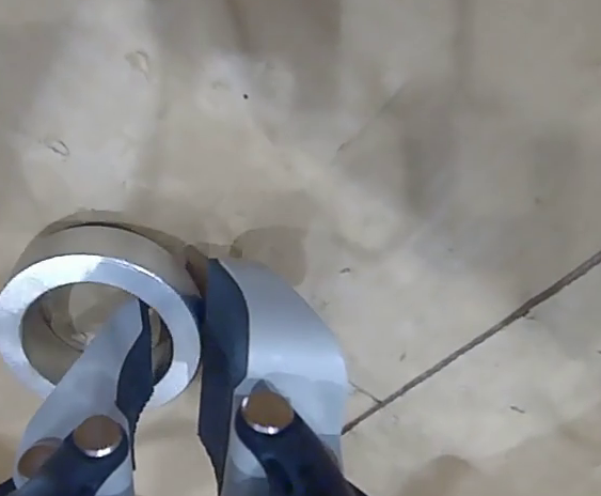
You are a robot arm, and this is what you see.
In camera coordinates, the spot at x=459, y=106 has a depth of 11.4 centimetres.
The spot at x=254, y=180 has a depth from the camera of 11.7 centimetres.
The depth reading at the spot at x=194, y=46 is 10.1 centimetres.
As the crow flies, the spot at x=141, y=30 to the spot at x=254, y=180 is 3.9 centimetres.
